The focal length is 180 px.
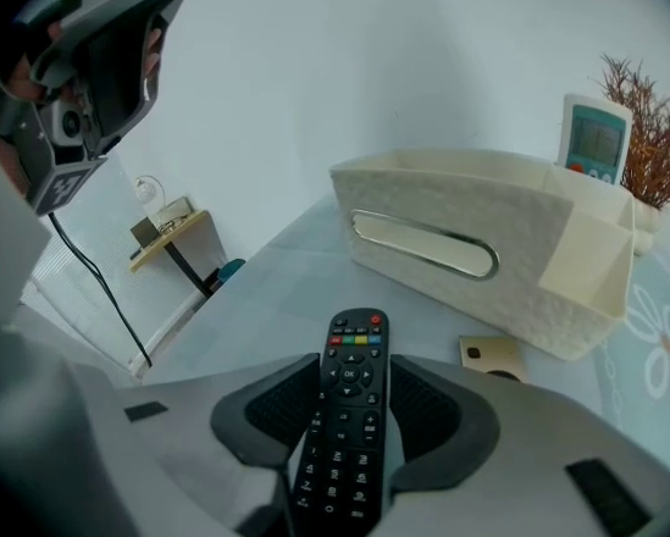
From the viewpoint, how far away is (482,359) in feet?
0.283

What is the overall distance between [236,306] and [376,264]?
17.1 cm

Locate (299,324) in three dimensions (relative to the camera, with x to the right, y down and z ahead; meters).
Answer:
(-0.034, 0.052, 0.170)

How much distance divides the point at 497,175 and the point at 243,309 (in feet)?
0.995

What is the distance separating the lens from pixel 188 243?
1.104 meters

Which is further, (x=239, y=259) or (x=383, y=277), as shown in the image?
(x=239, y=259)

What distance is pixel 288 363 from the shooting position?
0.089m

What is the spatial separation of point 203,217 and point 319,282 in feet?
4.044

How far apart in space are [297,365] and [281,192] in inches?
28.36

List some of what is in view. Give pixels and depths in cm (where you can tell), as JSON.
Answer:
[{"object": "dried plant", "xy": [657, 127]}, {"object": "white remote", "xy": [597, 132]}, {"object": "cream storage box", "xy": [480, 249], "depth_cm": 8.8}, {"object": "black remote control", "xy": [347, 432], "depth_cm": 8.1}]

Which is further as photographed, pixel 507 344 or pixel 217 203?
pixel 217 203

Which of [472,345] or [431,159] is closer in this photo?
[472,345]

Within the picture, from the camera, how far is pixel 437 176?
0.083 m

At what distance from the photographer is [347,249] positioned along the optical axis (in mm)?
233

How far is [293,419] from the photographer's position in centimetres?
7.4

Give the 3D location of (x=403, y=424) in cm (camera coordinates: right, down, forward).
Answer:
(3.3, 8.2, 7.6)

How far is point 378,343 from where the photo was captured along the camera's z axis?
0.120m

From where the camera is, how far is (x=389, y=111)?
1.169ft
